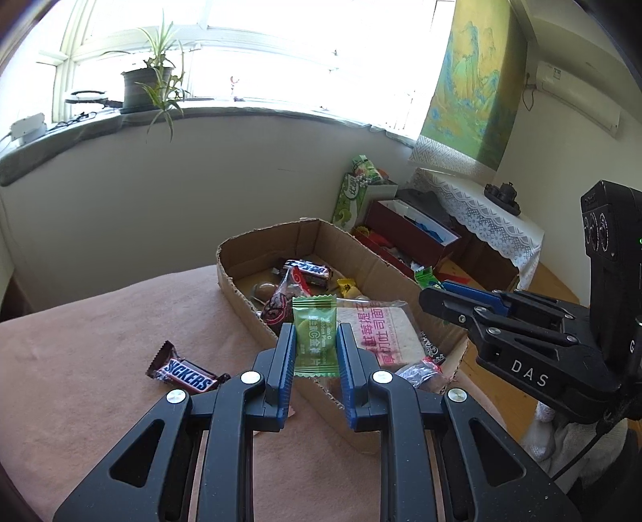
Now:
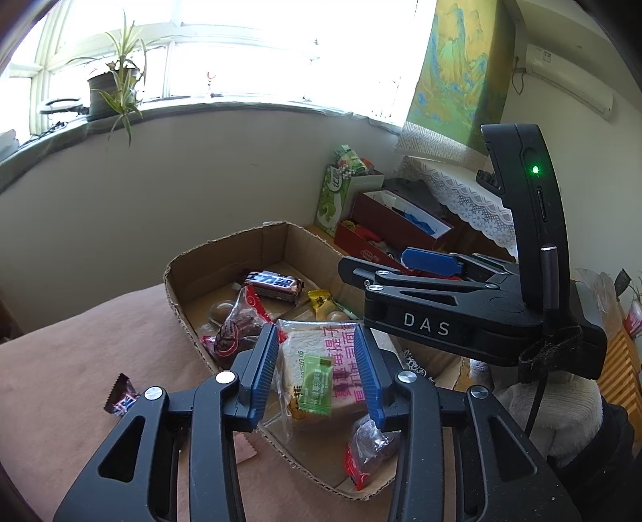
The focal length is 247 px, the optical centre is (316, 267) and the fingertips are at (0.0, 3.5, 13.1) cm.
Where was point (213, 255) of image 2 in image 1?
[257, 242]
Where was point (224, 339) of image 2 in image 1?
[274, 308]
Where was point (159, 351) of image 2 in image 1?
[205, 322]
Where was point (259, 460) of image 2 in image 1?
[297, 420]
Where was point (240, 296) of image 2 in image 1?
[288, 274]
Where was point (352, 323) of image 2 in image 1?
[379, 304]
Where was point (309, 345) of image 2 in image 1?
[345, 317]
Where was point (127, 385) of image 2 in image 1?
[172, 351]
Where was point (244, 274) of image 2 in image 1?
[281, 261]
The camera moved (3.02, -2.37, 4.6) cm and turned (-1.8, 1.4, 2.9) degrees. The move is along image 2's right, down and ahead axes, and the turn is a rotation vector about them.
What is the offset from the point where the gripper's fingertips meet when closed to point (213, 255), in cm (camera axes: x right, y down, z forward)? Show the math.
Same point in image 1: (257, 242)
Lens distortion: too large to triangulate
Depth ≈ 25.4 cm
Right of the camera ≈ -11.3 cm
Down from the camera ≈ -1.3 cm
Offset = (right, down, depth) - fingertips = (-11.3, -1.3, 25.4) - (0.0, 3.5, 13.1) = (-11.3, -4.8, 12.3) cm
Between the fingers? no
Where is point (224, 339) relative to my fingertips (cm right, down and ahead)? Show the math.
Same point in image 1: (274, 308)
Lens distortion: too large to triangulate
Depth ≈ 18.1 cm
Right of the camera ≈ -7.3 cm
Down from the camera ≈ 5.7 cm
Offset = (right, down, depth) - fingertips = (-7.3, 5.7, 18.1) - (0.0, 3.5, 13.1) = (-7.3, 2.2, 5.0) cm
Between the fingers? no
